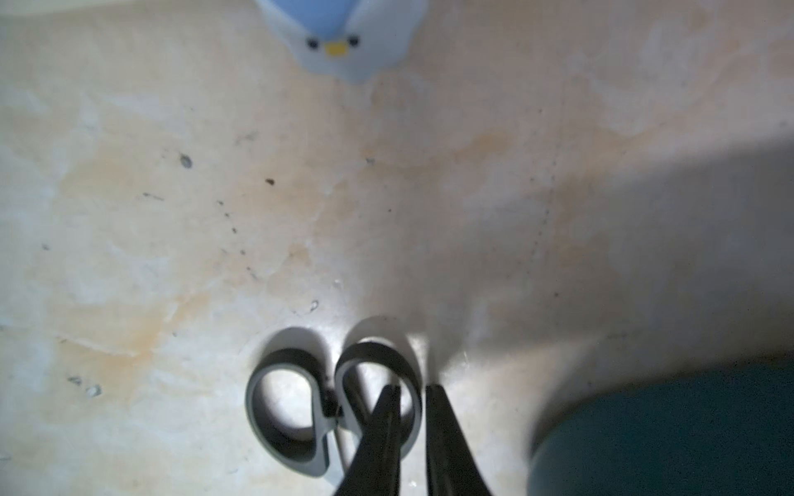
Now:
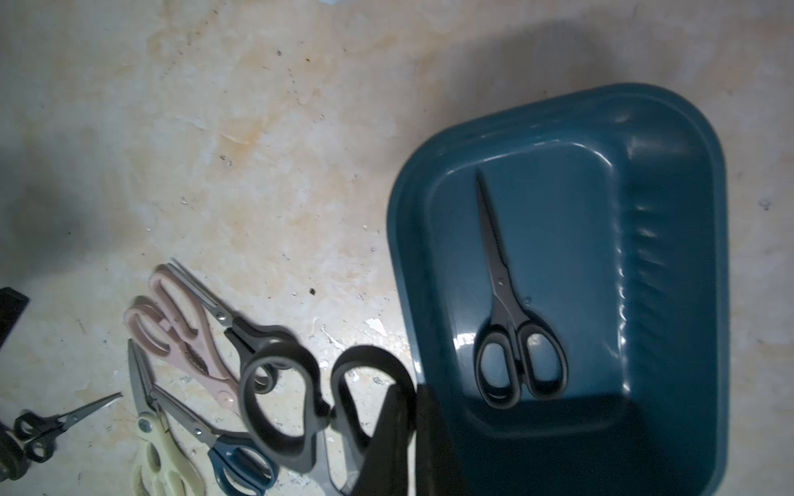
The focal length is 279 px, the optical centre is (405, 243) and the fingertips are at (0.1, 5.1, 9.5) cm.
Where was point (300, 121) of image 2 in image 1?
[260, 309]
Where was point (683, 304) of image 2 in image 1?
out of view
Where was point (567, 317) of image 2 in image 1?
out of view
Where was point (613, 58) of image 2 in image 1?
out of view
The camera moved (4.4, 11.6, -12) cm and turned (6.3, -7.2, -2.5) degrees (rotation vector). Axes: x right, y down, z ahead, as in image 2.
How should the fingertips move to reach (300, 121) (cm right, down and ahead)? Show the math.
In image 1: (260, 309)
Lens distortion: small
Corrected for the turn = (260, 309) rotated by (-6.3, 7.2, 2.5) degrees = (295, 332)
Disparity in y = 332 - 121 = 211 px
Pixels from centre = 332 - 243 = 89 px
Depth = (focal length · move down - pixels from centre · move ahead) / disparity = (279 · 11.6 - 89 · (-12)) / 211 = (3236.4 - (-1068)) / 211 = 4304.4 / 211 = 20.4 cm
Right of the camera ≈ -7.7 cm
Down from the camera ≈ -8.3 cm
Offset = (right, down, depth) - fingertips = (-7.7, -8.3, 20.4) - (0.1, 5.1, 9.5) = (-7.8, -13.4, 10.9) cm
Would the fingertips close on that exact spot? no
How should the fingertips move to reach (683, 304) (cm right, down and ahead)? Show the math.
In image 1: out of view, so can't triangulate
Estimated depth ≈ 16.1 cm
Right of the camera ≈ 16.1 cm
Down from the camera ≈ 3.3 cm
Offset = (right, down, depth) - fingertips = (16.1, 3.3, 16.1) - (0.1, 5.1, 9.5) = (16.0, -1.8, 6.6) cm
Would the fingertips close on that exact spot? no
